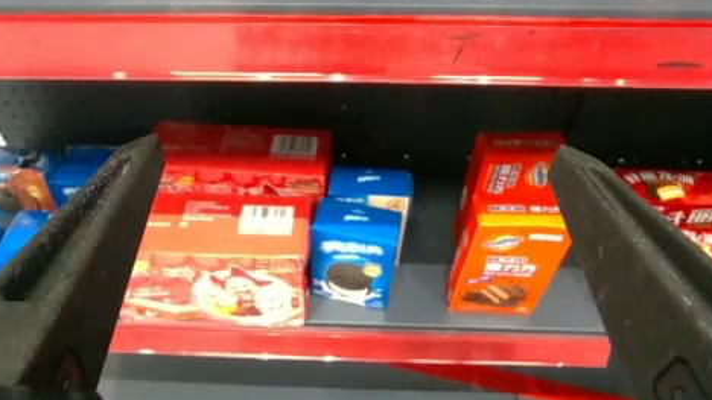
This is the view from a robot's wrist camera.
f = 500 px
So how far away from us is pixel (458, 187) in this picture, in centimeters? 75.6 centimeters
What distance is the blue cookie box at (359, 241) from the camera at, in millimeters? 535 millimeters
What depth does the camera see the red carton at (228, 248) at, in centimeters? 49.3 centimeters
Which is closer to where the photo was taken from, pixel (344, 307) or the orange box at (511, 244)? the orange box at (511, 244)
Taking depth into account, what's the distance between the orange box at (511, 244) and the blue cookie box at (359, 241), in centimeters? 15.3 centimeters
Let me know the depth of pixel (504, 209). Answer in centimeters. 51.0 centimeters
